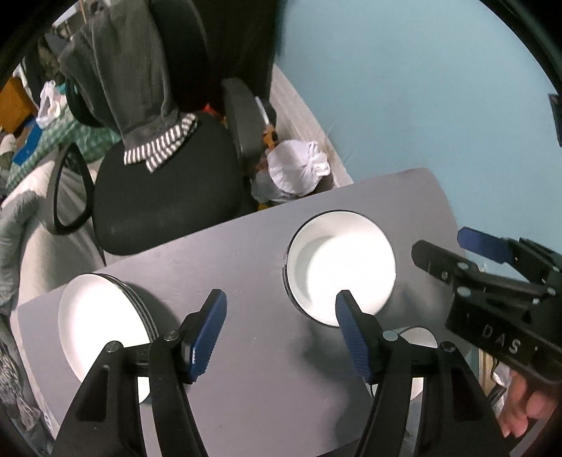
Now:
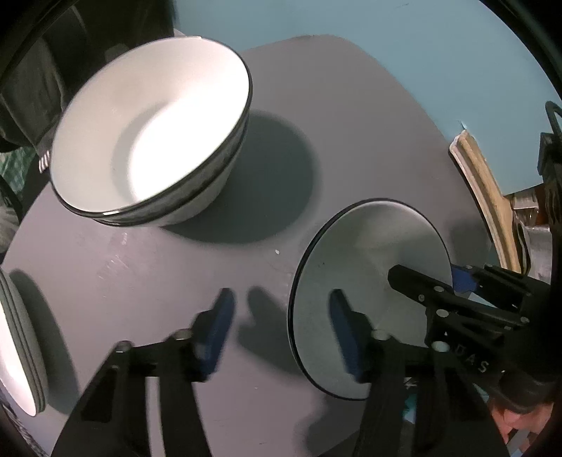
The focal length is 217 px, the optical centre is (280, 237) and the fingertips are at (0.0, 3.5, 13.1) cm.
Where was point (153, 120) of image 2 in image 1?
[323, 246]
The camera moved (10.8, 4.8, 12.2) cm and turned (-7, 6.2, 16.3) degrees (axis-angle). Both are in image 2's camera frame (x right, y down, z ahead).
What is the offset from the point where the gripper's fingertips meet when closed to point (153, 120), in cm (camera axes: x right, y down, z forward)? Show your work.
Same point in image 1: (323, 246)
Lens distortion: too large to triangulate
Estimated depth ≈ 12.1 cm
Right of the camera ≈ -9.3 cm
Down from the camera ≈ -8.5 cm
Offset = (right, down, depth) − fingertips = (-9.3, -8.5, 12.1) − (0.0, 3.5, 13.1) = (-9.3, -12.0, -1.0) cm
Between the fingers? no
